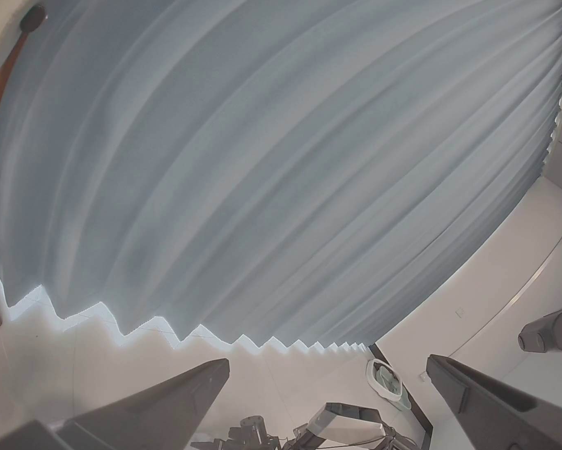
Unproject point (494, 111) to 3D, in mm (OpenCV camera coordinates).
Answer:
(831, -520, 553)

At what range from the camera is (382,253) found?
33.45 inches

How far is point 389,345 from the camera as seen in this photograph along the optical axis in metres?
1.69

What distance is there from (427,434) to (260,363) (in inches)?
69.07

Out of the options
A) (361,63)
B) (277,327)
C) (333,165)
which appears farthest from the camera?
(277,327)

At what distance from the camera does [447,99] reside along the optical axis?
1.611 feet

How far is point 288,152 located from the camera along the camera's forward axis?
1.757ft

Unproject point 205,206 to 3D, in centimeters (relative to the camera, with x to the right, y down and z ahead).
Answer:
(-17.0, -4.4, 48.2)

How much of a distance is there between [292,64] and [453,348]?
2.25 metres

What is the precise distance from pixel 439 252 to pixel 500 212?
33.69 inches

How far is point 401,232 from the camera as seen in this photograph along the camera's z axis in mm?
800

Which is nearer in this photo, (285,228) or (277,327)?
(285,228)

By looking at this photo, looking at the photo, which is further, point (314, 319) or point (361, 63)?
point (314, 319)

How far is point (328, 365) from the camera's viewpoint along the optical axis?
116.7 centimetres

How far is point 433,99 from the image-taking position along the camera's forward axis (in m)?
0.46

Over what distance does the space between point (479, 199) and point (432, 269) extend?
0.58 meters

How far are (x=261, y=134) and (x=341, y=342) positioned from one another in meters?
1.49

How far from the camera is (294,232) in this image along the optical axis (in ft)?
2.19

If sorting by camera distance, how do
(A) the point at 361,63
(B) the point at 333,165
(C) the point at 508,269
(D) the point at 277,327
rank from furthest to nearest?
(C) the point at 508,269, (D) the point at 277,327, (B) the point at 333,165, (A) the point at 361,63

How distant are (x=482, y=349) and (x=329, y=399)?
1512 millimetres

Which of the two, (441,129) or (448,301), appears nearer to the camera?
(441,129)

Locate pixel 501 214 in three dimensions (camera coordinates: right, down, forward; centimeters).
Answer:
(183.1, -17.1, 120.5)

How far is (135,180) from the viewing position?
0.41 meters
